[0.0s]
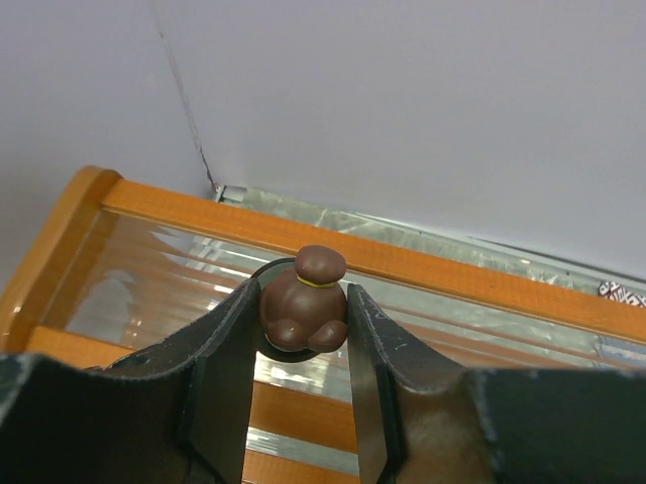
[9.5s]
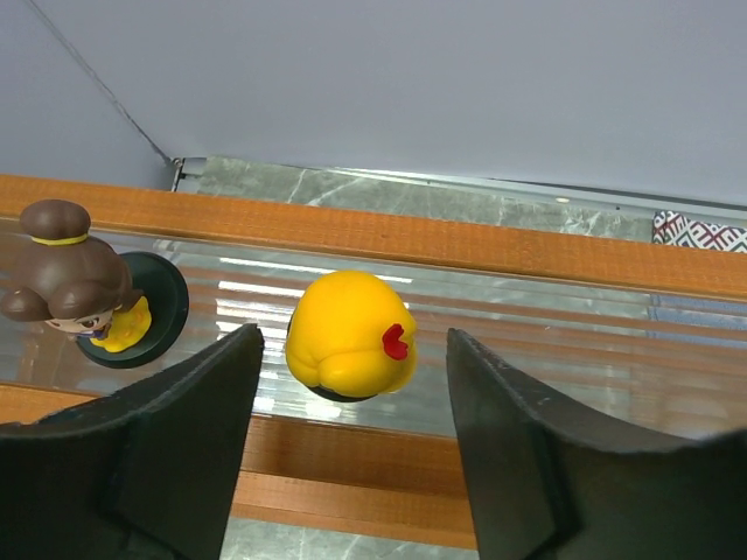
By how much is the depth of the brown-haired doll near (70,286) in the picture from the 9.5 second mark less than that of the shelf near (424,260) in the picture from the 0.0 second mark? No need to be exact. 9 centimeters
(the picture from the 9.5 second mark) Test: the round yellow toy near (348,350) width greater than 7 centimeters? no
